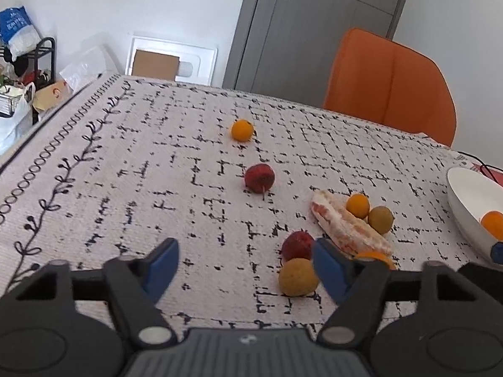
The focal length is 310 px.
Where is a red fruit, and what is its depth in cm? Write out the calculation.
Position in the image: (258, 178)
Edge pixels: (248, 188), (270, 167)
Span in the image = sqrt((270 - 248)^2 + (188 - 167)^2) = 30 px
True span: about 2.6 cm
Depth = focal length * true span / span in the image = 310 * 2.6 / 30 = 26.9 cm
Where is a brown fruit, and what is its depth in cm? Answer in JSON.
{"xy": [298, 278], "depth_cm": 18.6}
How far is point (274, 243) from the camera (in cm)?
22.8
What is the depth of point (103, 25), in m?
1.430
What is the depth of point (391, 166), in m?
0.395
